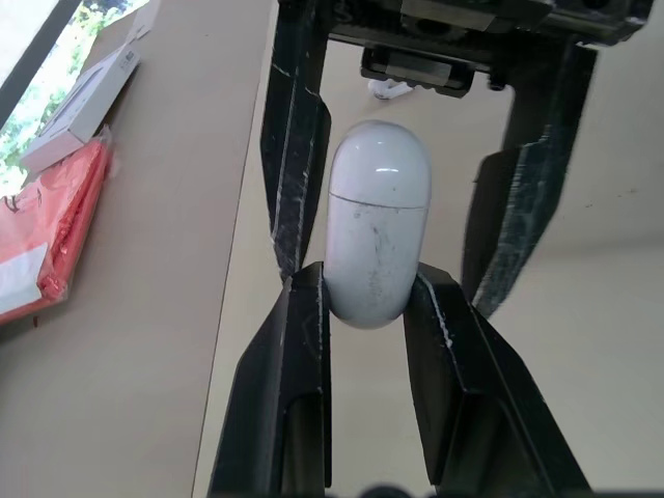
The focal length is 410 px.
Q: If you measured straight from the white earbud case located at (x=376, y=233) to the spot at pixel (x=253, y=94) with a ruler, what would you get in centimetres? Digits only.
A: 30.0
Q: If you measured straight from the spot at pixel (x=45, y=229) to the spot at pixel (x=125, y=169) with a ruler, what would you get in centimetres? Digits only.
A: 8.8
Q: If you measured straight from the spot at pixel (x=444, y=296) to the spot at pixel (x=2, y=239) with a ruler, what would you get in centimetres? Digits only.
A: 43.0
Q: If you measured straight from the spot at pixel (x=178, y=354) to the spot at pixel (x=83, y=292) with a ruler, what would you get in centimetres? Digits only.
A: 13.6
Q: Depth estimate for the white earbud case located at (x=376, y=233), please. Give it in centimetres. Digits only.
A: 7.8
